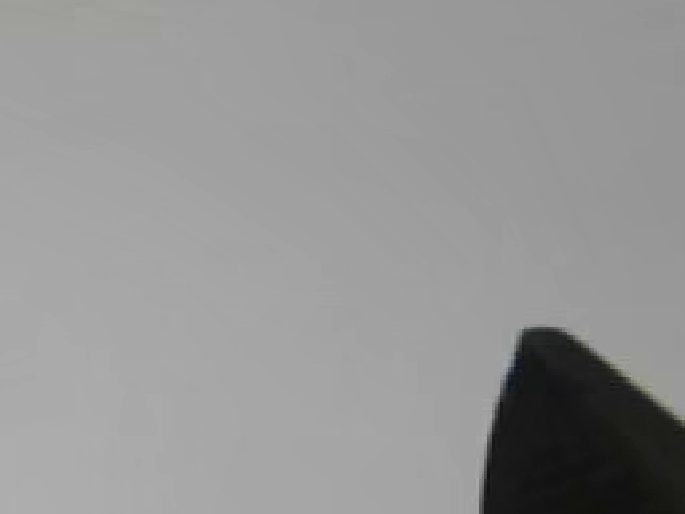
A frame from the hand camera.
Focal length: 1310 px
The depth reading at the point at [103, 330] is 36.3 cm.
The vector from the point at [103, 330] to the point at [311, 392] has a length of 6.0 cm.
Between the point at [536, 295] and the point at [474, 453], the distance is 5.4 cm.
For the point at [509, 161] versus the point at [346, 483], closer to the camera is the point at [346, 483].
